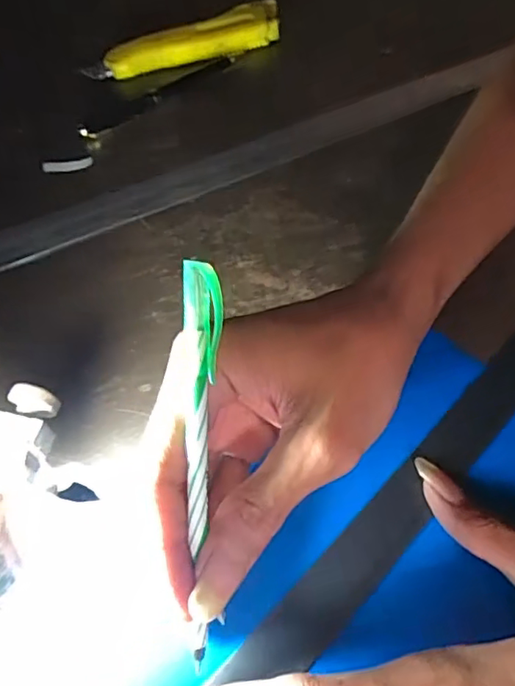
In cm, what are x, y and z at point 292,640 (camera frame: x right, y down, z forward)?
(1.3, 11.2, 21.4)

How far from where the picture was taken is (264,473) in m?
0.195

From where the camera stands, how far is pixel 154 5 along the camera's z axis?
0.588 metres

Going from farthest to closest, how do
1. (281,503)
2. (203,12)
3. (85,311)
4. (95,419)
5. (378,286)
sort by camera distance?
(203,12) > (85,311) > (95,419) > (378,286) > (281,503)

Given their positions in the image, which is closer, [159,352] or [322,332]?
[322,332]

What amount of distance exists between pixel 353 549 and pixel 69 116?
13.04 inches

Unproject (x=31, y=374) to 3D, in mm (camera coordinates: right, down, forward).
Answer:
(-114, 16, 290)

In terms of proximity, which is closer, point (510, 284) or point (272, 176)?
point (510, 284)

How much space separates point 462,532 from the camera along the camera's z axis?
21.7cm

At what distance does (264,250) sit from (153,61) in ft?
0.687

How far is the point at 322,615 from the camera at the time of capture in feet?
0.713

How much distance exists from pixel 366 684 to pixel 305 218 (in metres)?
0.237

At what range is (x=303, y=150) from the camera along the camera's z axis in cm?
36.6

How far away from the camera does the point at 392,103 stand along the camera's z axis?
387mm

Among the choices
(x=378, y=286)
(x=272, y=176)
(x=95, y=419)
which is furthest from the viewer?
(x=272, y=176)

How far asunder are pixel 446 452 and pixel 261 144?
0.760 feet

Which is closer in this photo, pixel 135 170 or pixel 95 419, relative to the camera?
pixel 95 419

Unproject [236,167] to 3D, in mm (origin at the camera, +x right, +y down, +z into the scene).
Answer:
(-14, -112, 360)

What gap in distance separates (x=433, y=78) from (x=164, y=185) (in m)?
0.207

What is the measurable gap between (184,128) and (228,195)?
7.6 centimetres

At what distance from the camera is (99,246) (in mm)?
336

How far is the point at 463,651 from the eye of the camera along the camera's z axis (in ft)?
0.616

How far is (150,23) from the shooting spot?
2.053ft
